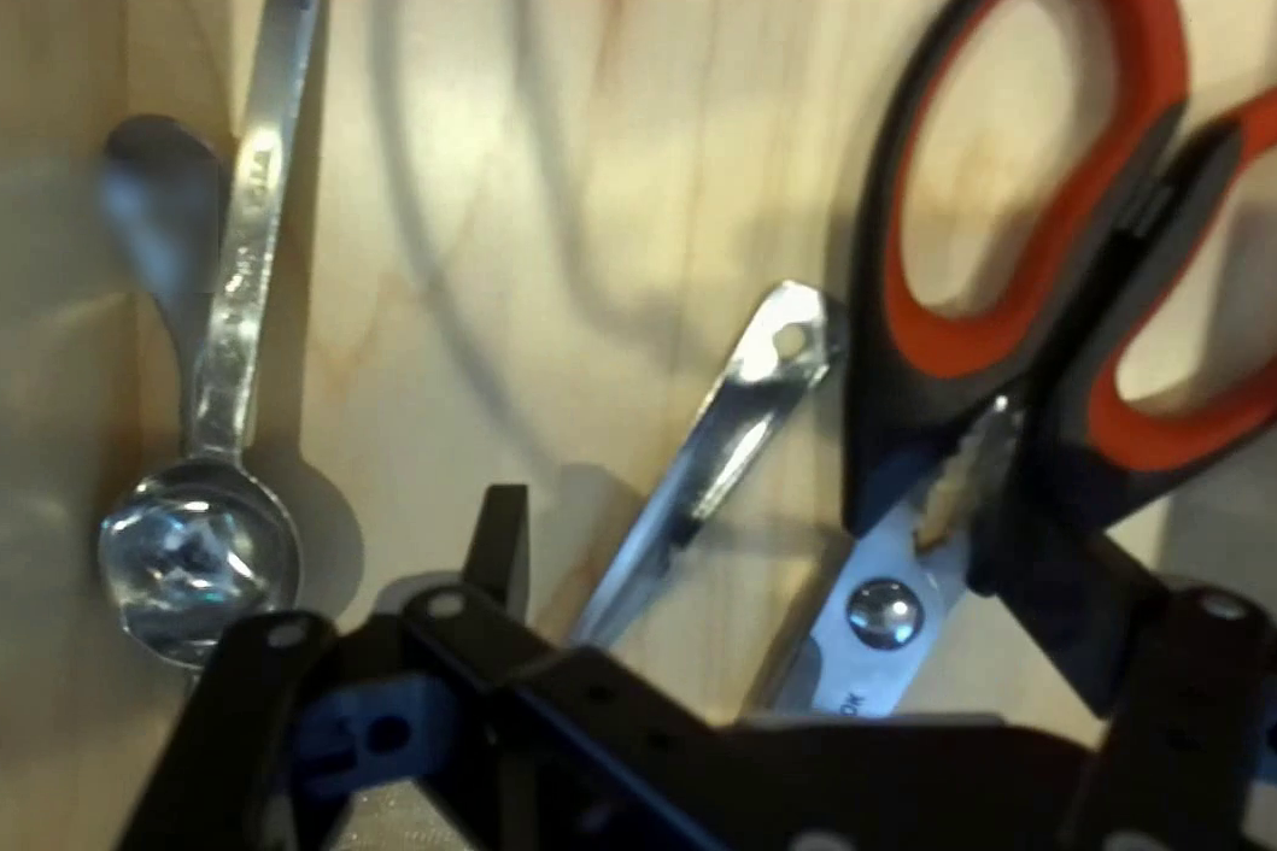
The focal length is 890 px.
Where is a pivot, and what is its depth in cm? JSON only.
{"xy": [884, 615], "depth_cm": 18.5}
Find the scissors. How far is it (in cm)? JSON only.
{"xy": [939, 400], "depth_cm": 16.0}
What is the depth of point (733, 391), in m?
0.181
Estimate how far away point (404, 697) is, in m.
0.113
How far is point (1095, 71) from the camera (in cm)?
16.1
